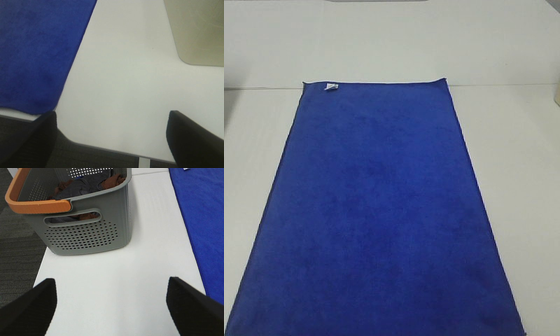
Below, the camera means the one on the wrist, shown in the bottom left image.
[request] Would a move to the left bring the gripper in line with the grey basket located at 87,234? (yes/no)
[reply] yes
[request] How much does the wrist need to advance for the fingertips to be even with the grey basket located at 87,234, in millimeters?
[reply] 282
